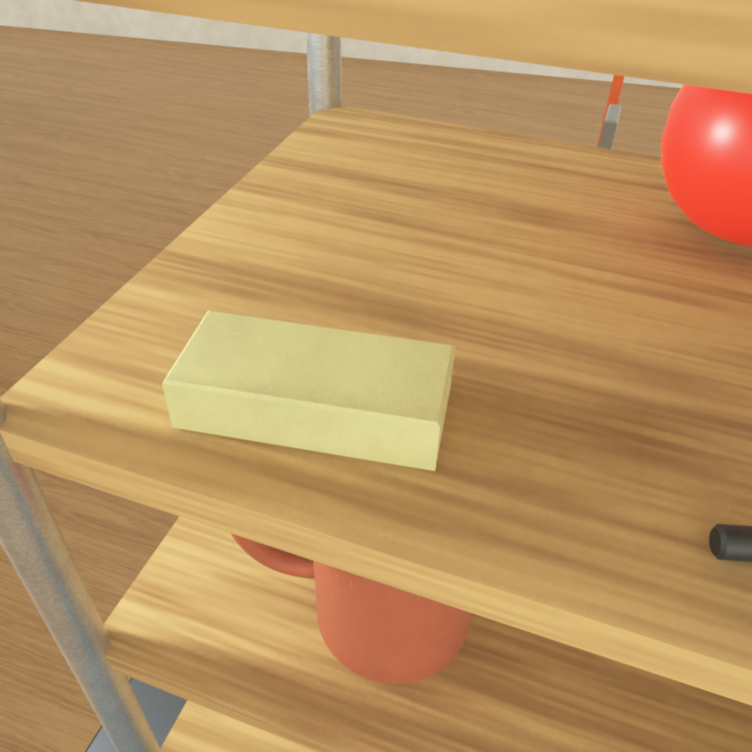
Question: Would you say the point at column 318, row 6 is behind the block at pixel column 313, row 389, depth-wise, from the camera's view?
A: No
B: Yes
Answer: A

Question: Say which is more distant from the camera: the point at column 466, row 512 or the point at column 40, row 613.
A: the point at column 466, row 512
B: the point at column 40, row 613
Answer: B

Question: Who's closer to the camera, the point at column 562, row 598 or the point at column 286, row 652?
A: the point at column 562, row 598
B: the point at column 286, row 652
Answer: A

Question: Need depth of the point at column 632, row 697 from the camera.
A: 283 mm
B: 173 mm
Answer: A

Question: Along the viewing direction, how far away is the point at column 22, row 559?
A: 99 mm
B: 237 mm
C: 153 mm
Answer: B

